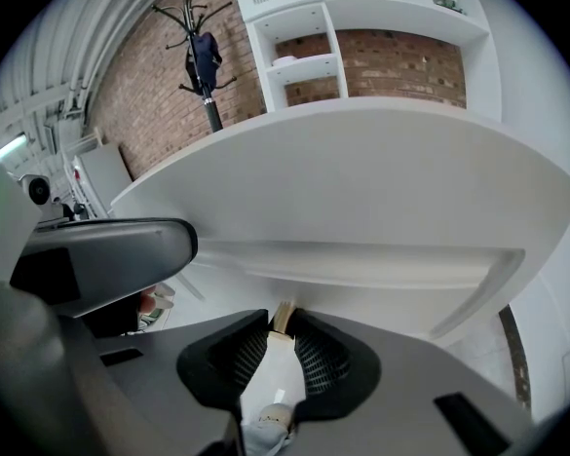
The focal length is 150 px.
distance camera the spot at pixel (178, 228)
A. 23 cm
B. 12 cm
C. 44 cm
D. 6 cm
D.
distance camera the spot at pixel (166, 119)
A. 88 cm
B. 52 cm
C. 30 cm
A.
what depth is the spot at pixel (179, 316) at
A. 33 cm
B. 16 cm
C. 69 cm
C.
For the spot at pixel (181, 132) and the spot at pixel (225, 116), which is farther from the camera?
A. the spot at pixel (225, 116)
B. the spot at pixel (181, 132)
B.
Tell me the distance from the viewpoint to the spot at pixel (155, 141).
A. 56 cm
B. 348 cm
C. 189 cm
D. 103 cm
D.
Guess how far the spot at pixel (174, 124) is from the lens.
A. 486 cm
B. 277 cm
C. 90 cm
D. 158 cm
C.
